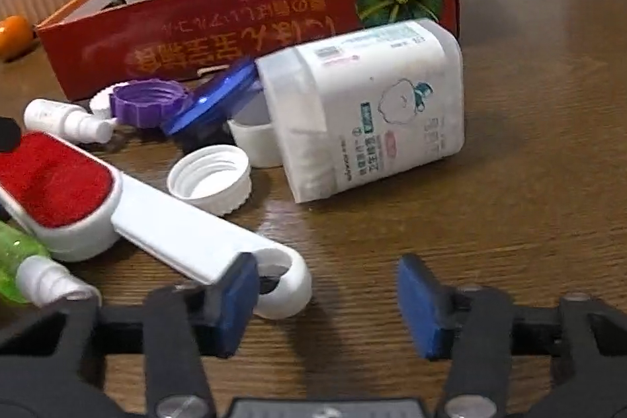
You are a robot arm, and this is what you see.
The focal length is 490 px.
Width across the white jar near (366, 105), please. I'd say 3.3 inches.
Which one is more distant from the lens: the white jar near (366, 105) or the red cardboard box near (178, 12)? The red cardboard box is deeper.
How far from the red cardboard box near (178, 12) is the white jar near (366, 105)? Just about 7.5 inches.
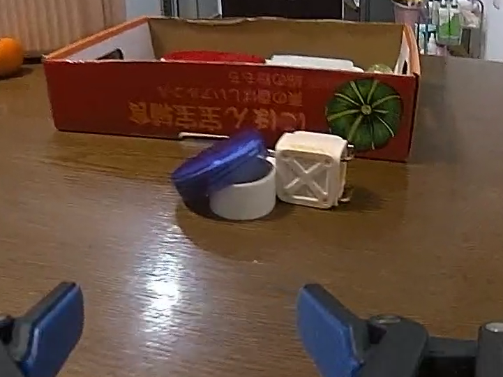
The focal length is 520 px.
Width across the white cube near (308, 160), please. I'd say 1.8 inches.
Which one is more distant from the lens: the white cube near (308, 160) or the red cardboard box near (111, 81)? The red cardboard box is deeper.
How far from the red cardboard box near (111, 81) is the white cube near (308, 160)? Just about 7.9 inches.
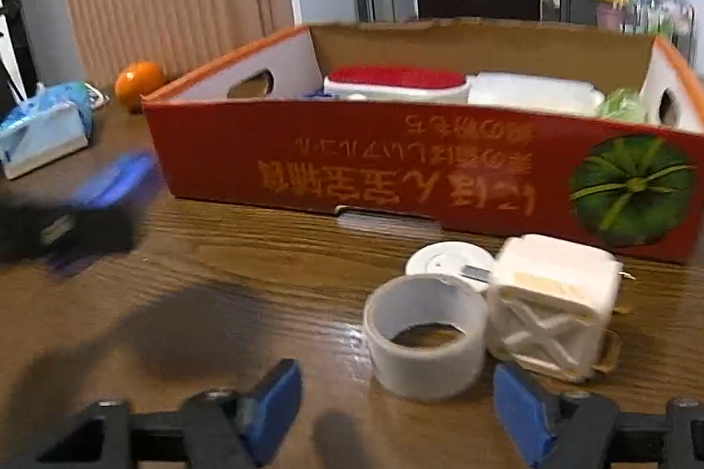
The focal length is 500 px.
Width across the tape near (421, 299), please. I'd say 1.6 inches.
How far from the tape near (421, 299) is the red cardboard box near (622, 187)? Just about 4.1 inches.
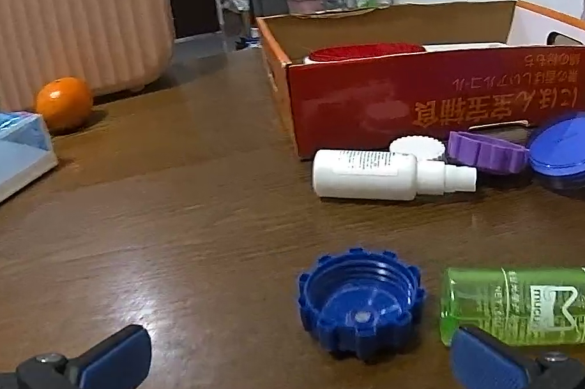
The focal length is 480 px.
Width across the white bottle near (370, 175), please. I'd say 1.1 inches.
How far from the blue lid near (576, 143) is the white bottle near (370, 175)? Just about 5.6 inches.
